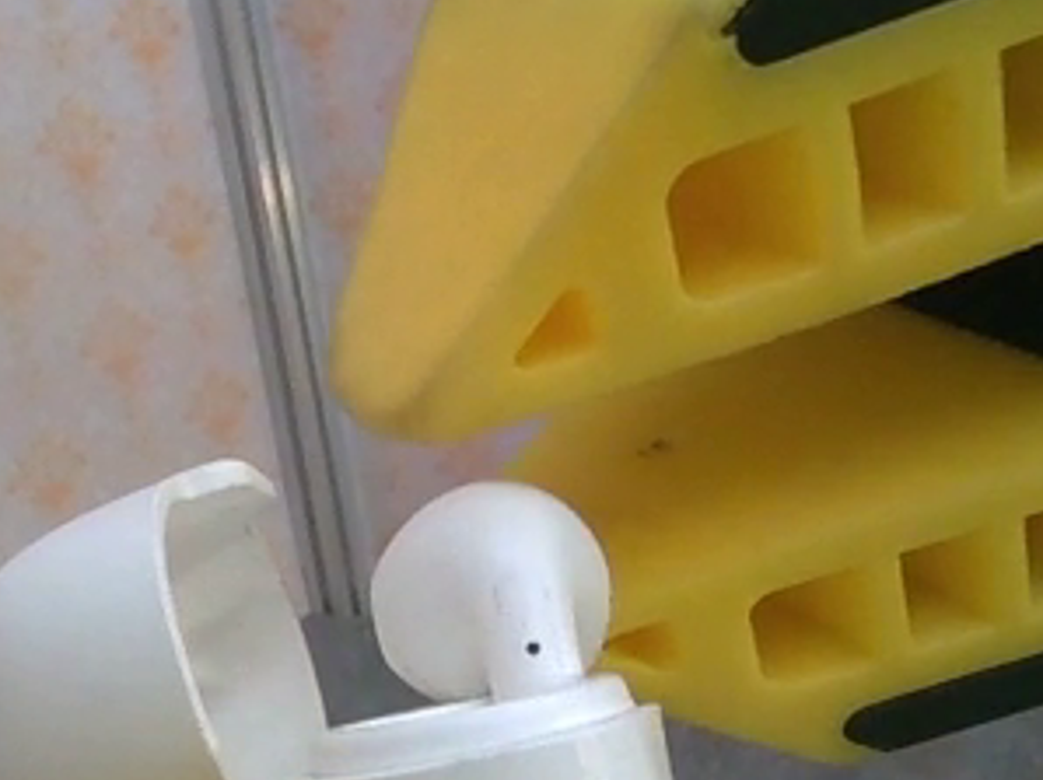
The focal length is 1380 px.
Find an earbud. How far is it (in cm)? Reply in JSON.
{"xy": [491, 592], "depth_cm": 8.2}
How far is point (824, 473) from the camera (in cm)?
11.0
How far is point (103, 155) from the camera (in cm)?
85.1
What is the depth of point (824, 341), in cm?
13.0
